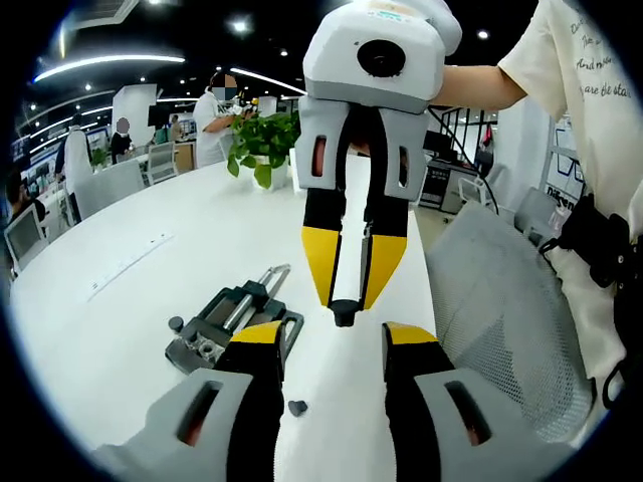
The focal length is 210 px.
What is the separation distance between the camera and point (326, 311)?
283mm

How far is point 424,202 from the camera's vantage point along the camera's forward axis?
8.540 feet

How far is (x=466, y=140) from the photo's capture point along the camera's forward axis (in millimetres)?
3369

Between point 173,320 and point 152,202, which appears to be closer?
point 173,320

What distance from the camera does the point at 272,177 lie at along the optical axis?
2.257ft

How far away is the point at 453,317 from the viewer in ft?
0.851

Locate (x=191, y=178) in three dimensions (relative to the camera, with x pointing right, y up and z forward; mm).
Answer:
(-703, 288, 894)

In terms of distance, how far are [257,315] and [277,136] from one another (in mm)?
579

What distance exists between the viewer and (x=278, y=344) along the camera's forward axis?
0.273 feet

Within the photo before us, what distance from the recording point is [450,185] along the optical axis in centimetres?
230.9

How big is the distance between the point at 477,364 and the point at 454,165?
2654 millimetres

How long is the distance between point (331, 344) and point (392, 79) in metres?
0.263

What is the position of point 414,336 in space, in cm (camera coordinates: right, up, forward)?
(4.1, -4.9, 8.6)

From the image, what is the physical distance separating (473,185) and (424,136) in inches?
85.75

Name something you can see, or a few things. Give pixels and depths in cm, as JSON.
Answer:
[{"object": "black rubber stopper", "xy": [345, 313], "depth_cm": 11.6}]

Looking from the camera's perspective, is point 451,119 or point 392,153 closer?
point 392,153

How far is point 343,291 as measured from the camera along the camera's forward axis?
0.320m

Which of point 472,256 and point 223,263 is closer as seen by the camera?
point 472,256
